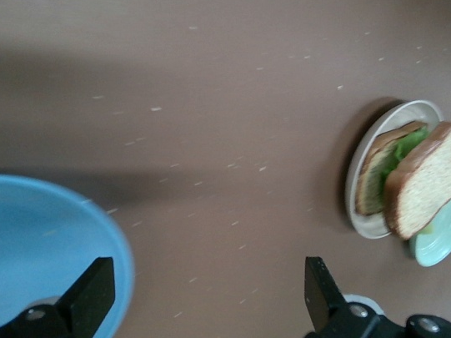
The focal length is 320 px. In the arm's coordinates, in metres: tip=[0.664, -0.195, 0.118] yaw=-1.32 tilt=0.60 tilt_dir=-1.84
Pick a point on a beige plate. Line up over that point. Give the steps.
Beige plate: pixel (369, 226)
Where the gripper would land: (139, 169)
Gap right in the picture ~ 0.305 m
Gap up in the picture ~ -0.165 m
Picture right, in the arm's axes = (cos(yaw), sin(yaw)) = (cos(-1.32), sin(-1.32)) = (0.248, -0.969)
Picture up, in the arm's axes = (-sin(yaw), cos(yaw)) = (0.969, 0.248)
Move = gap right * picture right + gap up * picture up = 0.305 * (0.248, -0.969) + (-0.165) * (0.969, 0.248) = (-0.084, -0.336) m
Goal = tip + move = (0.664, -0.195) + (-0.084, -0.336) = (0.580, -0.531) m
Distance to move = sqrt((-0.084)**2 + (-0.336)**2) = 0.346 m
Lined up before the move (within 0.02 m)? 0.346 >= 0.02, so no
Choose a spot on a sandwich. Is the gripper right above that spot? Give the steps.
Sandwich: pixel (417, 179)
Where the gripper would land: (139, 169)
Gap right in the picture ~ 0.292 m
Gap up in the picture ~ -0.060 m
Picture right, in the arm's axes = (cos(yaw), sin(yaw)) = (cos(-1.32), sin(-1.32)) = (0.248, -0.969)
Picture up, in the arm's axes = (-sin(yaw), cos(yaw)) = (0.969, 0.248)
Move = gap right * picture right + gap up * picture up = 0.292 * (0.248, -0.969) + (-0.060) * (0.969, 0.248) = (0.014, -0.298) m
Goal = tip + move = (0.664, -0.195) + (0.014, -0.298) = (0.678, -0.493) m
Distance to move = sqrt(0.014**2 + (-0.298)**2) = 0.298 m
Lined up (within 0.02 m)? 0.298 >= 0.02, so no
